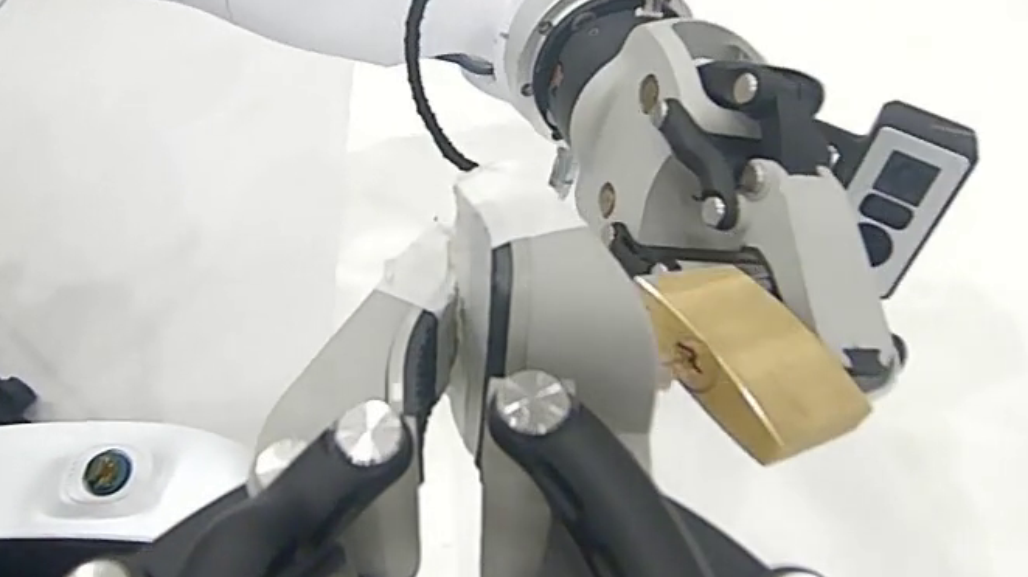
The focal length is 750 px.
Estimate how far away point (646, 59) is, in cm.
22.8
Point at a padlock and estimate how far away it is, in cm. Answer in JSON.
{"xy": [766, 379], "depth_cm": 15.3}
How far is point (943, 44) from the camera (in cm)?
45.7
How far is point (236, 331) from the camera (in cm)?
150.5
